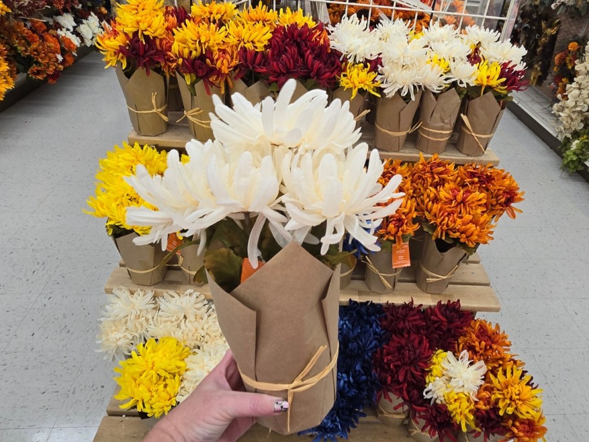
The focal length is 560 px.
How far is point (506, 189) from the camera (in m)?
0.887
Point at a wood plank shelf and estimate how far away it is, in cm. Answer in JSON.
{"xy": [405, 153], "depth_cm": 100.1}
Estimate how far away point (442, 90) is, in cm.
92.3
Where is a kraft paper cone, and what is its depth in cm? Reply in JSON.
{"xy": [285, 331], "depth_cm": 52.5}
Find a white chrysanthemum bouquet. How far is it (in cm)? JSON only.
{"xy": [275, 235], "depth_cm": 47.4}
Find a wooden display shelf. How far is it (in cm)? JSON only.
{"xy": [356, 289], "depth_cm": 97.9}
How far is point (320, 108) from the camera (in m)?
0.462
